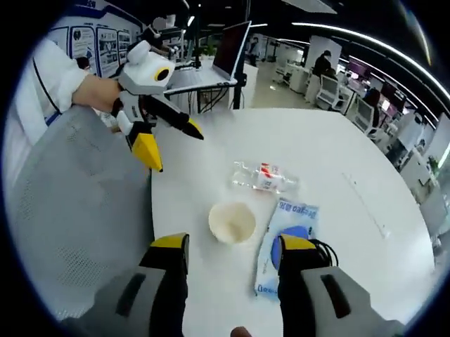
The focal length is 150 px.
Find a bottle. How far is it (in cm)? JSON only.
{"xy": [263, 175], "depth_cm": 30.5}
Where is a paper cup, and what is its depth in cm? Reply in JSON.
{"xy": [232, 220], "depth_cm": 23.2}
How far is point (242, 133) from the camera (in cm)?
49.8
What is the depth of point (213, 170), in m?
0.374
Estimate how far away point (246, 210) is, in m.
0.226
